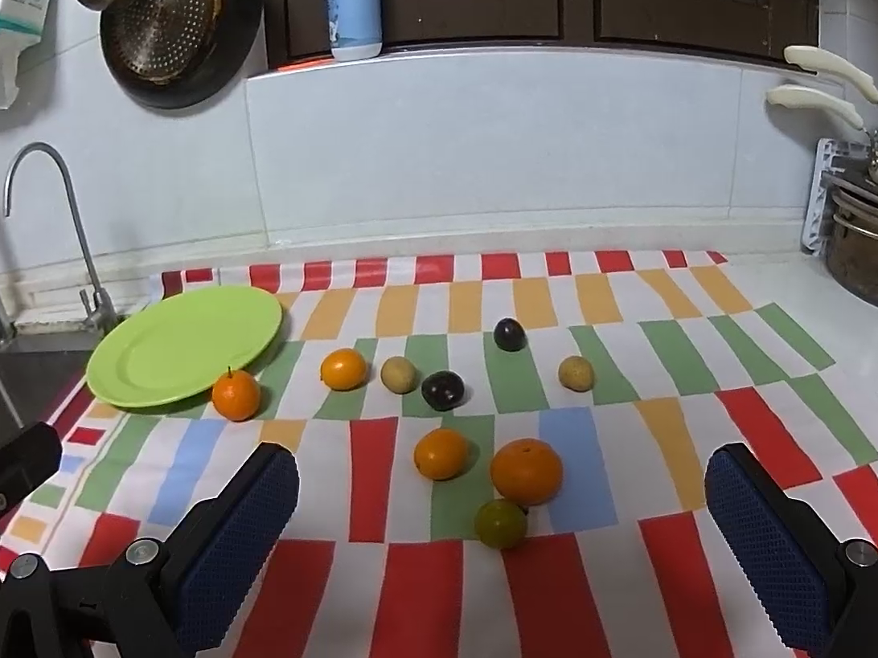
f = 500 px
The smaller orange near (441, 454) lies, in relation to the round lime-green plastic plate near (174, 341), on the right side of it in the image.
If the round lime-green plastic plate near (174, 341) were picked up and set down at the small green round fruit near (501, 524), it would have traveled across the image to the right.
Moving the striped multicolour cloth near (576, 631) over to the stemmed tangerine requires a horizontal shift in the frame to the left.
